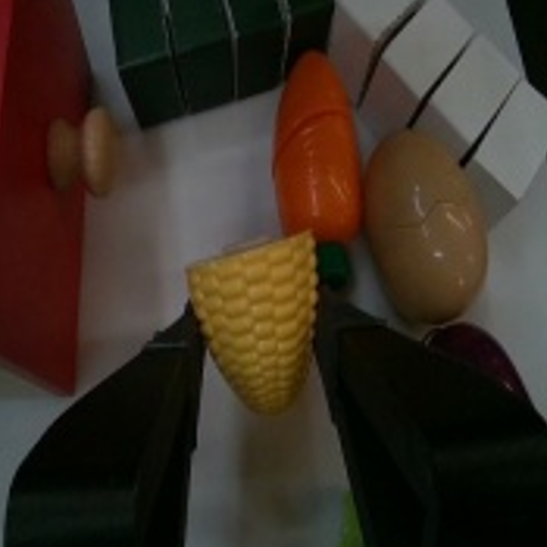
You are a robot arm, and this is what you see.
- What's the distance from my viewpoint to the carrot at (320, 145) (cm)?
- roughly 17.1 centimeters
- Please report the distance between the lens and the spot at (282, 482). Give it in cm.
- roughly 17.2 centimeters
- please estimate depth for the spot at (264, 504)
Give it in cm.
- roughly 17.1 centimeters
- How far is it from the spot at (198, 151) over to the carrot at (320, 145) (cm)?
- roughly 5.6 centimeters
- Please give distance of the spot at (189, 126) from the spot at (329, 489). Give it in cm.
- roughly 12.0 centimeters
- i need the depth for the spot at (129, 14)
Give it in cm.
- roughly 17.2 centimeters
